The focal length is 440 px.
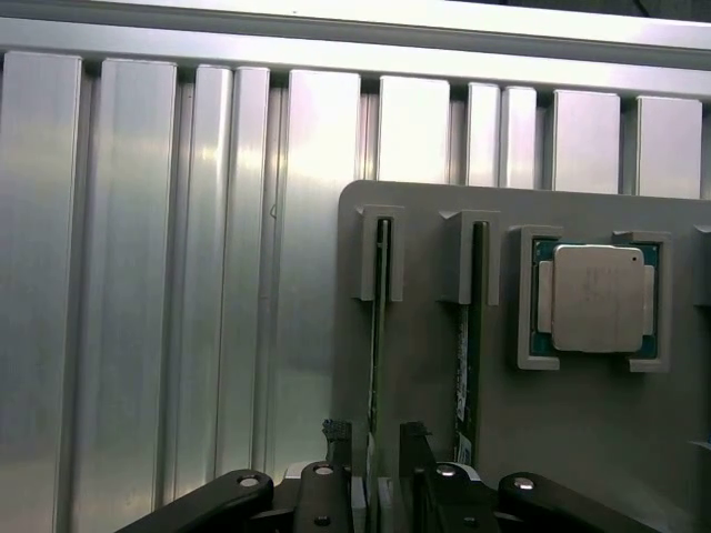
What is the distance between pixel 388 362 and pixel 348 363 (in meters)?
0.02

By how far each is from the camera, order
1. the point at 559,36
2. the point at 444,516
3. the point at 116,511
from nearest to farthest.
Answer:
the point at 444,516 → the point at 116,511 → the point at 559,36

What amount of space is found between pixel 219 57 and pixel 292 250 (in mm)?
88

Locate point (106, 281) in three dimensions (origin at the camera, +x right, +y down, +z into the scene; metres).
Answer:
(-0.102, 0.004, 0.178)

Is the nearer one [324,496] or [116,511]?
[324,496]

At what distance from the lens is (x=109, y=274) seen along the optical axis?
0.586ft

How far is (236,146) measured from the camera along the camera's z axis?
0.18 m

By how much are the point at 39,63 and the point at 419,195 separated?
16.7 centimetres

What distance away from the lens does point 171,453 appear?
179 millimetres

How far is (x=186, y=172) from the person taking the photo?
18.4 cm

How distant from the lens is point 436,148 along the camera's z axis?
19.1cm

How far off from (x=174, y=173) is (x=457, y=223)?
0.387 ft

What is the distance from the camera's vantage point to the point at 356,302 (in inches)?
7.17

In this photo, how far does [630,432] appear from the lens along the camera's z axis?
0.616 ft

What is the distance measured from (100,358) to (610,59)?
262 mm

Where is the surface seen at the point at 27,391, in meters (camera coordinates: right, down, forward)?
(-0.132, 0.049, 0.175)

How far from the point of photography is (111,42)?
0.18 m

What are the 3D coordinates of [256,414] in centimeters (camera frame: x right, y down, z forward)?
(-4.1, 6.0, 18.2)

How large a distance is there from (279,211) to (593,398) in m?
0.16

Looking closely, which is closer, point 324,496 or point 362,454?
point 324,496

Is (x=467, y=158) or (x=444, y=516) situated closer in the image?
(x=444, y=516)

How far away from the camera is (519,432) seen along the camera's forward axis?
0.602 ft

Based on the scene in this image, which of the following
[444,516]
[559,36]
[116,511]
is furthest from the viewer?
[559,36]
